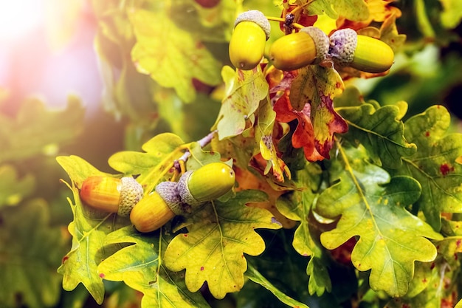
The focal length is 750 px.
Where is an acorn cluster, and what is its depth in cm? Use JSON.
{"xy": [305, 46], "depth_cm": 31.0}
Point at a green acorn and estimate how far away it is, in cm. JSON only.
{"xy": [360, 52], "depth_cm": 32.2}
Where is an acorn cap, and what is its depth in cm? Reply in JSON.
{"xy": [129, 195], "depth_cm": 34.2}
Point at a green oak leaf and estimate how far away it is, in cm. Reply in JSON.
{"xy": [377, 222], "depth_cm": 35.4}
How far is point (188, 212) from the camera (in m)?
0.34
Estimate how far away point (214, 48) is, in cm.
46.9
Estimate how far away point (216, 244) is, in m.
0.34
